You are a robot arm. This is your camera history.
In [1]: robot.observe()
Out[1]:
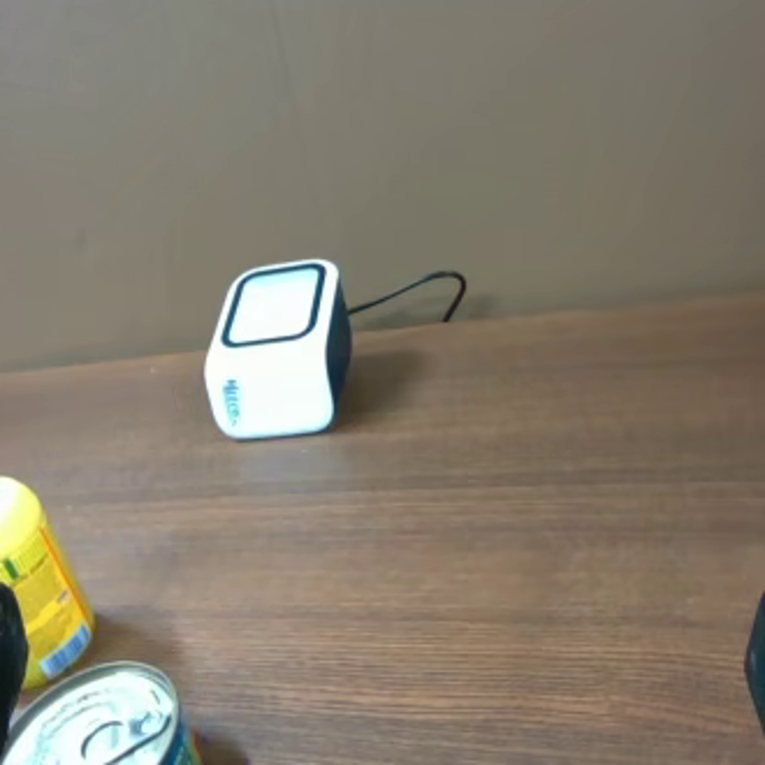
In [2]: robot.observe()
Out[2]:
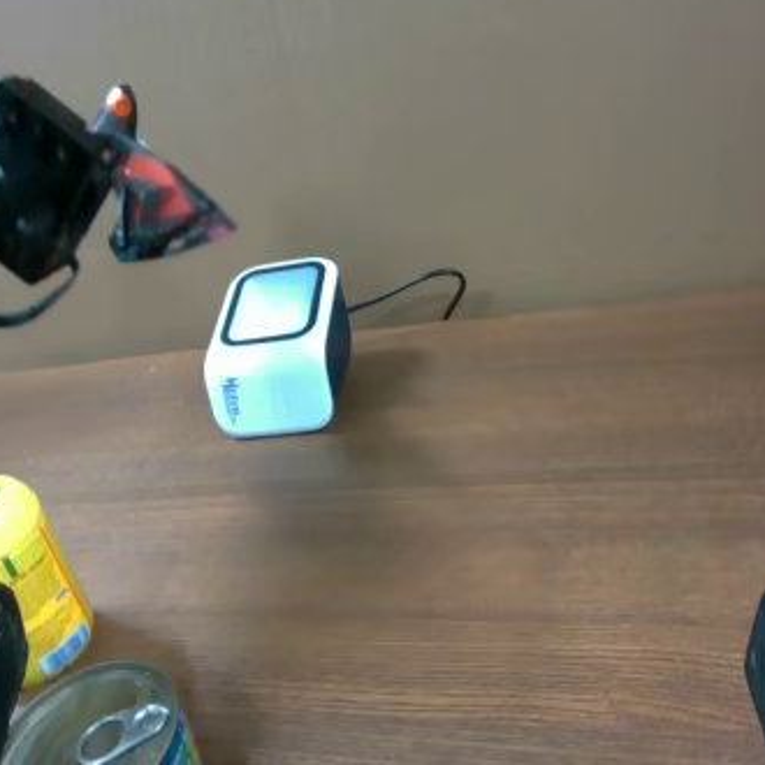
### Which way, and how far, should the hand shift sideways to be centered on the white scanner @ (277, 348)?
left: 78 mm

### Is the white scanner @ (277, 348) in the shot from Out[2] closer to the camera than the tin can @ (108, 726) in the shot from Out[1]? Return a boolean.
false

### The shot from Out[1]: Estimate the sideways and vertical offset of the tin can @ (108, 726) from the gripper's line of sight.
left: 109 mm; down: 185 mm

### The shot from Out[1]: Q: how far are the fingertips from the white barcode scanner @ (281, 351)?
427 mm

